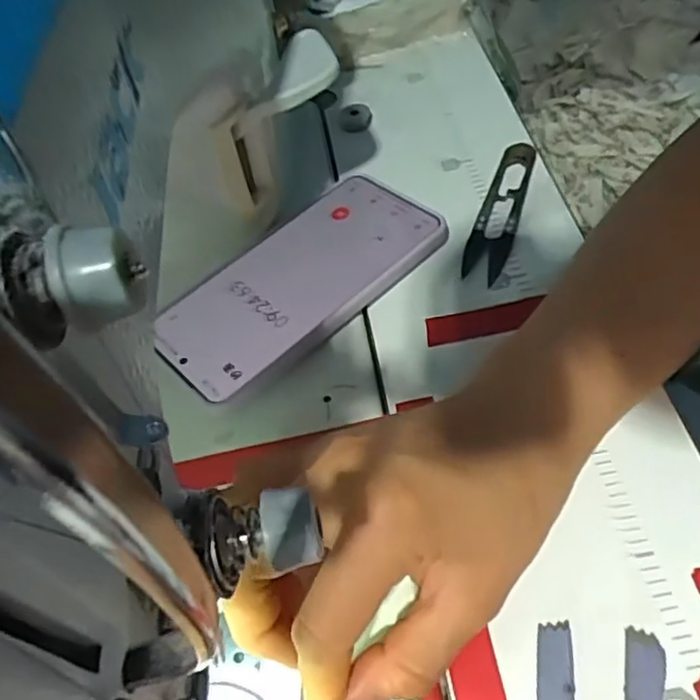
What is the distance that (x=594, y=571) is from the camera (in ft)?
0.801

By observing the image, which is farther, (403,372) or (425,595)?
(403,372)

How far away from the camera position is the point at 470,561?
8.25 inches

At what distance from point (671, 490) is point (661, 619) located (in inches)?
1.99

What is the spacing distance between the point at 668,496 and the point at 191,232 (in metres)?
0.264

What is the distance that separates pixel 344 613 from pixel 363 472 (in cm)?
4.2

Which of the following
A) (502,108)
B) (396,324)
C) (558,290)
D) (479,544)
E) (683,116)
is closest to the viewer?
(479,544)

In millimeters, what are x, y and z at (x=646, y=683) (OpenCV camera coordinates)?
(97, 109, 215)

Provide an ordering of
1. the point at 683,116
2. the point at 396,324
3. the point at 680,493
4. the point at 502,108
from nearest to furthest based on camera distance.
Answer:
1. the point at 680,493
2. the point at 396,324
3. the point at 502,108
4. the point at 683,116

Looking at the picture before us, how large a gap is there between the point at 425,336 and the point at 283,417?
7.9cm

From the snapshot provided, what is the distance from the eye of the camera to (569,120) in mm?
850

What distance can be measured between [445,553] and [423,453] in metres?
0.032

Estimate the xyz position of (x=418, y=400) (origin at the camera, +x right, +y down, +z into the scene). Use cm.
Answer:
(3.1, 2.3, 30.2)

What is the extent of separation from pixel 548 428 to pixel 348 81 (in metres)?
0.336

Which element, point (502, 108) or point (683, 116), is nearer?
point (502, 108)

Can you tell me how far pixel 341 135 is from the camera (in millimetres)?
427

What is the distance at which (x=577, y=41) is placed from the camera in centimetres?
161.9

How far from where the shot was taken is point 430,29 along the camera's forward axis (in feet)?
1.552

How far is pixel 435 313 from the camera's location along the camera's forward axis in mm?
331

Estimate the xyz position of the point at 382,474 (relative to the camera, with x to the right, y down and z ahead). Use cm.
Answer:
(1.0, 3.9, 20.4)

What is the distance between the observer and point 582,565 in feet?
0.806

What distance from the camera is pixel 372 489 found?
201 mm

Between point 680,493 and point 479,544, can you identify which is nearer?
point 479,544
